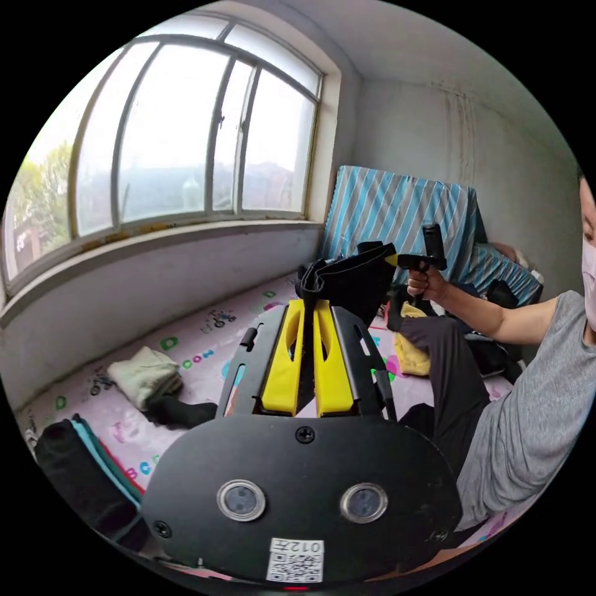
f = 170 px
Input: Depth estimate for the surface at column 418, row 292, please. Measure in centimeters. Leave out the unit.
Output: 33.5
